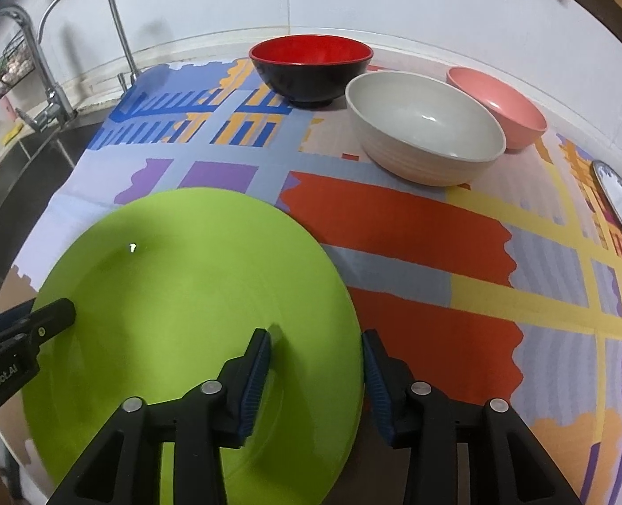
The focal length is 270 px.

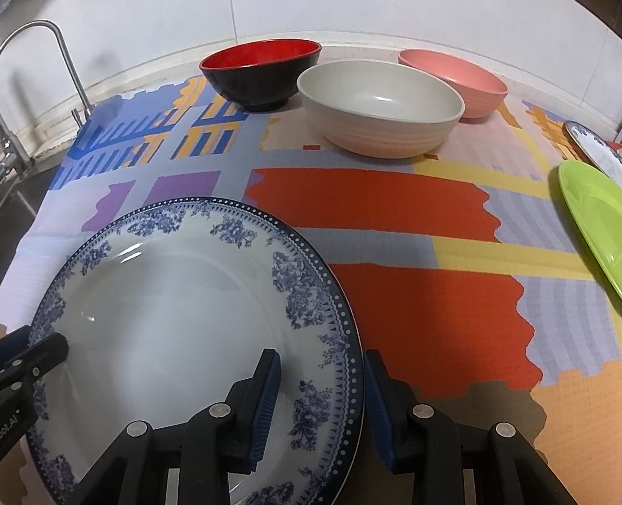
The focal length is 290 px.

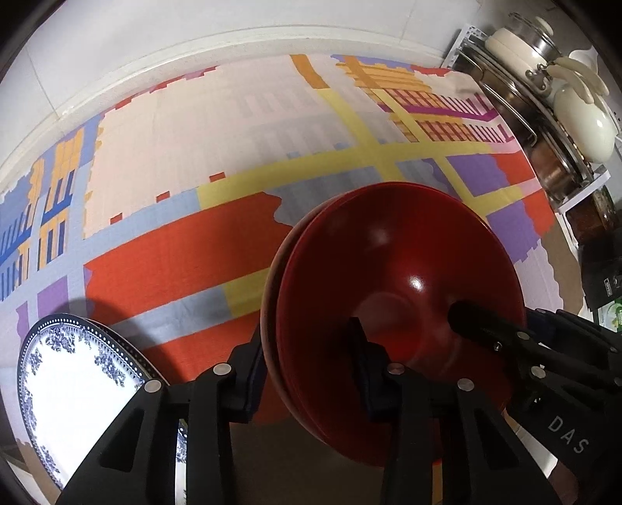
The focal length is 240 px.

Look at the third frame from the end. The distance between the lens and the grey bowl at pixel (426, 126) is 8 inches.
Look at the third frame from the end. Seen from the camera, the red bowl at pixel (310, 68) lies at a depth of 7 inches.
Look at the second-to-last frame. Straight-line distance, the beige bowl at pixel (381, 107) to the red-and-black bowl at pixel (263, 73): 4 inches.
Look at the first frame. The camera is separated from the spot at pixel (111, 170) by 8 inches.
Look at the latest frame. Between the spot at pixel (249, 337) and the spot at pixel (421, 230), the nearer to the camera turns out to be the spot at pixel (421, 230).
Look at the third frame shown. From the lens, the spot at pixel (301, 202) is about 7 inches away.
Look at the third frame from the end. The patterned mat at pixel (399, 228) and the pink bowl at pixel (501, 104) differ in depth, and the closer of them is the patterned mat.
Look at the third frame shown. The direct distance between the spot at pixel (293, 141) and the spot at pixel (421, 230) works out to 6 inches.
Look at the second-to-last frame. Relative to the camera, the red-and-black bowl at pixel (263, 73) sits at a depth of 8 inches.
